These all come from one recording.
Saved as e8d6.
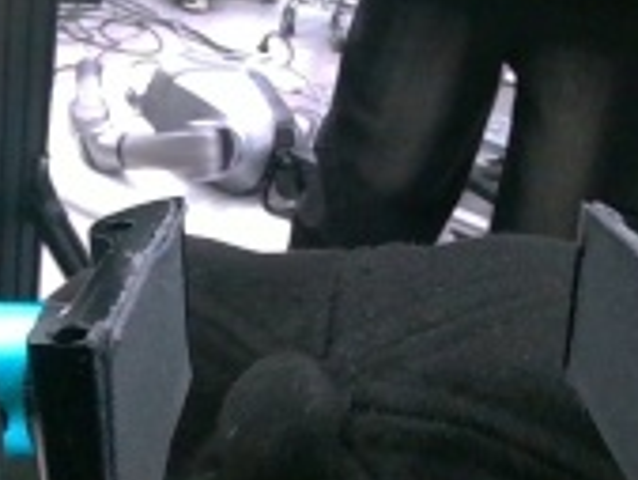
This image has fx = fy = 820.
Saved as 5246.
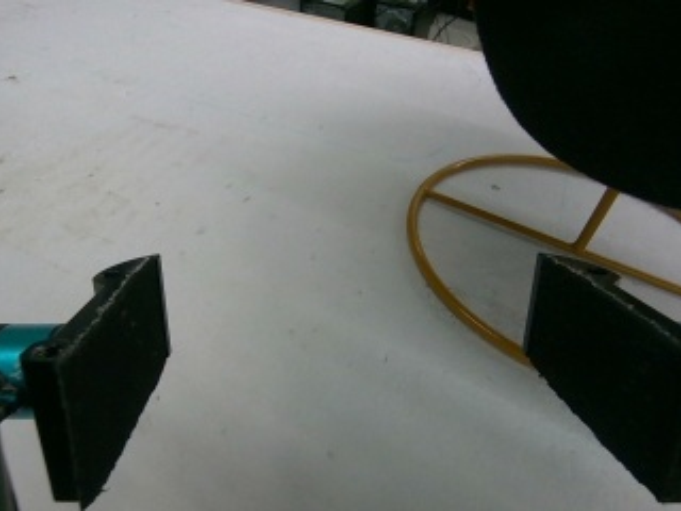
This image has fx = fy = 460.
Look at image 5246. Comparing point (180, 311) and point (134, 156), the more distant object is point (134, 156).
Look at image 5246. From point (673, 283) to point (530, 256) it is six centimetres.
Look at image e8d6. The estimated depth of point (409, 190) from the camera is one hundred four centimetres.
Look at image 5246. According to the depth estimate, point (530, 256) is twenty-two centimetres from the camera.
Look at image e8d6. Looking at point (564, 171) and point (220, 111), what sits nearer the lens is point (564, 171).
